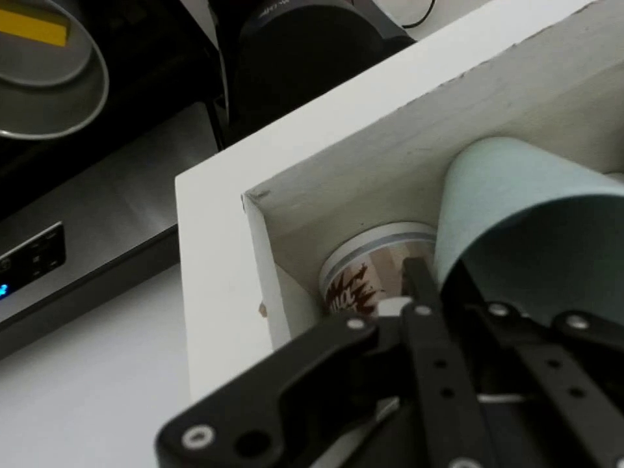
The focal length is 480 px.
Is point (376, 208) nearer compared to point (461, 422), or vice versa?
point (461, 422)

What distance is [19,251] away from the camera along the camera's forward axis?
68.3 centimetres

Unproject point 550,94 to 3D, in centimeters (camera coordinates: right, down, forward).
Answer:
(12.2, -7.1, 23.6)

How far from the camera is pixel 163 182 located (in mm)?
613

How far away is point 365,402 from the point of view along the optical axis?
122 millimetres

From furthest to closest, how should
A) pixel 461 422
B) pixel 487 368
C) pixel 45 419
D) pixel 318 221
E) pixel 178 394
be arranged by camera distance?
pixel 45 419
pixel 178 394
pixel 318 221
pixel 487 368
pixel 461 422

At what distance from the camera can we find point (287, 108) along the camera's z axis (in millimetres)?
451

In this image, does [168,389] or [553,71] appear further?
[168,389]

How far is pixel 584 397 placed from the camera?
0.083 metres

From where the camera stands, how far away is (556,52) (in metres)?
0.217

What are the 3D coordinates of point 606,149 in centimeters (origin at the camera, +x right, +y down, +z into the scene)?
(17.8, -5.1, 27.6)

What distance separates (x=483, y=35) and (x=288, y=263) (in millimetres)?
162

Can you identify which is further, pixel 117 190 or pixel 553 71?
pixel 117 190

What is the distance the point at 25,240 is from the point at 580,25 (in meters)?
0.707

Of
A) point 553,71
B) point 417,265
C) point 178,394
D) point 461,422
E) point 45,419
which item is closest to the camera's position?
point 461,422

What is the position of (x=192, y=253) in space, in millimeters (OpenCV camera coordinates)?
(-56, 9, 231)

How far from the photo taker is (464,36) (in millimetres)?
224

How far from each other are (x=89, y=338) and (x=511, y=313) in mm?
708

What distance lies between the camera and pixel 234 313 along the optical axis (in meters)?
0.201

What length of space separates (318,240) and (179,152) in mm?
398

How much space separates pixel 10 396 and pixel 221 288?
2.260ft

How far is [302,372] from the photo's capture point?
0.101m

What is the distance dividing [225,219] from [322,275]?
0.283 feet
